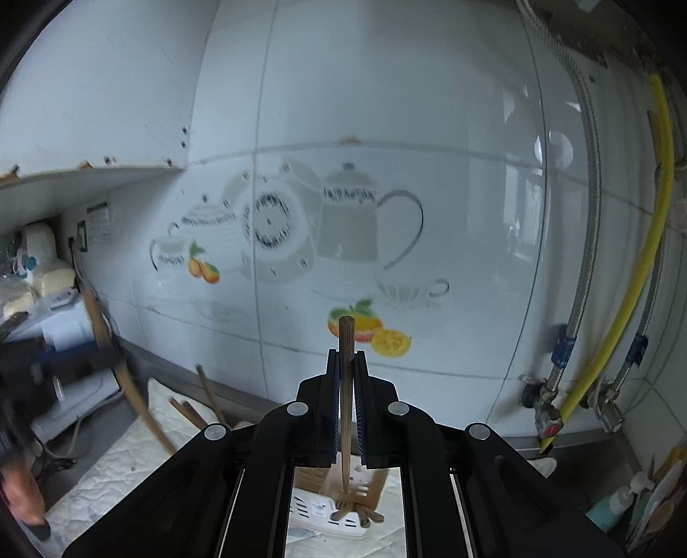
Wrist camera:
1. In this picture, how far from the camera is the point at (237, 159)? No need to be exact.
28 cm
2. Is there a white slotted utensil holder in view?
yes
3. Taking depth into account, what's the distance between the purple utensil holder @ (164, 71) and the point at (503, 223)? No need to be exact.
purple utensil holder not found
